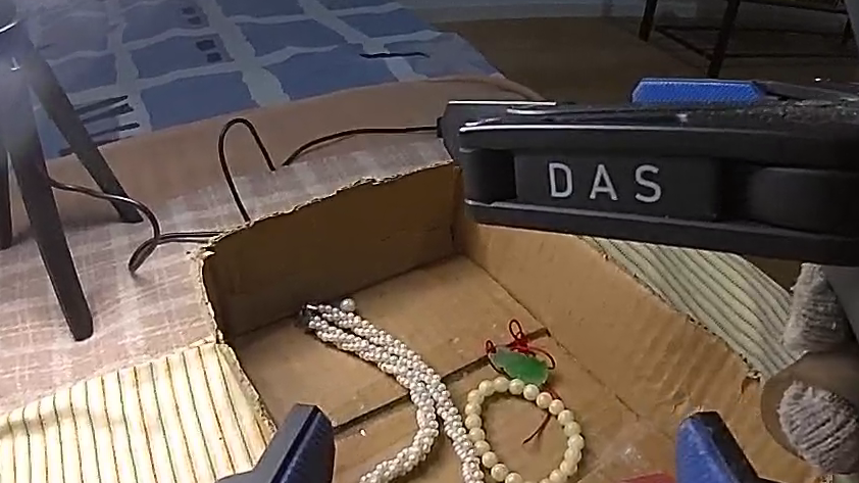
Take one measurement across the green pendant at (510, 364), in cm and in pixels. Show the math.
True size ≈ 3.1 cm
Edges: (489, 358), (548, 375)
Size in the image = √((548 − 489)² + (375 − 358)²) = 61 px
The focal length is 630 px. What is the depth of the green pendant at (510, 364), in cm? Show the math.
Depth = focal length × true size ÷ size in the image = 630 × 3.1 ÷ 61 = 32.0 cm
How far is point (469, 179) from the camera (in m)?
0.114
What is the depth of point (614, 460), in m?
0.280
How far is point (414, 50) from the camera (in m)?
0.720
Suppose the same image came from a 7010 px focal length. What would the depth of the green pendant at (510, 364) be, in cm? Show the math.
Depth = focal length × true size ÷ size in the image = 7010 × 3.1 ÷ 61 = 356.2 cm
